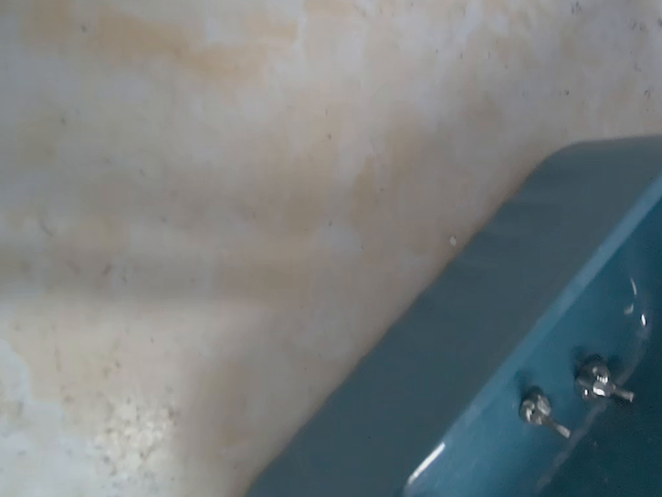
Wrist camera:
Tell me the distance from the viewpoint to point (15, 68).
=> 11.0 centimeters
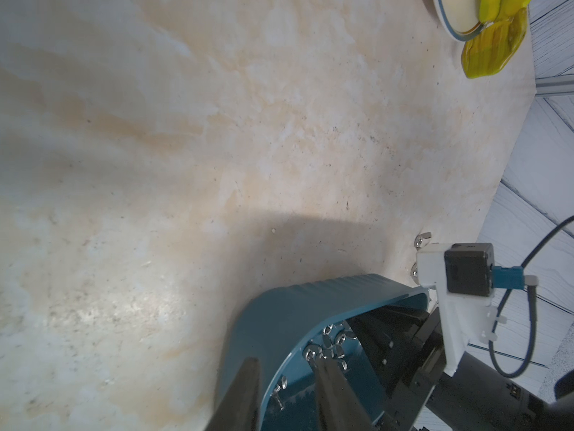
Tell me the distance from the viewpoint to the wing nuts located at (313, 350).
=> 25.7 centimeters
